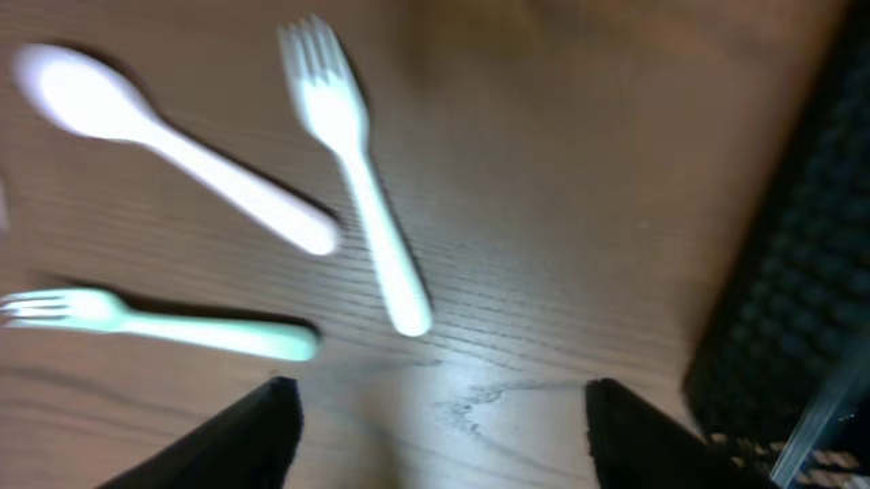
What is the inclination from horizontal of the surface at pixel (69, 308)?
Approximately 5 deg.
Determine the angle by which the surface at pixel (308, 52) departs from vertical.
Approximately 83 deg.
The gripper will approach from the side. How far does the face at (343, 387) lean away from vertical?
Approximately 90 deg.
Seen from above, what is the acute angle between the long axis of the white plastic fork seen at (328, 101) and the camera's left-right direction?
Approximately 69 deg.
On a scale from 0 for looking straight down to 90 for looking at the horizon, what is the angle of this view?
Approximately 20 deg.
